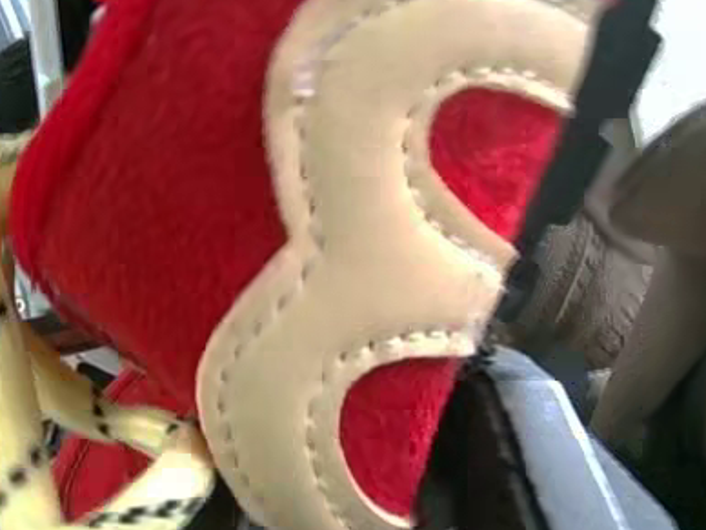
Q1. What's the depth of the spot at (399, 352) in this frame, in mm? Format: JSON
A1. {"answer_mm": 69}

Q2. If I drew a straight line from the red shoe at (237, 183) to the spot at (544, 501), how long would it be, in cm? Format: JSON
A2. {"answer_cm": 4.0}

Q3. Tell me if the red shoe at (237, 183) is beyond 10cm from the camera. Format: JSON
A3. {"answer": false}

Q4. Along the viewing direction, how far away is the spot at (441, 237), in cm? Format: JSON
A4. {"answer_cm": 6.9}

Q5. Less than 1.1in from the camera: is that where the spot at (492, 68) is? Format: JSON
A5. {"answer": false}

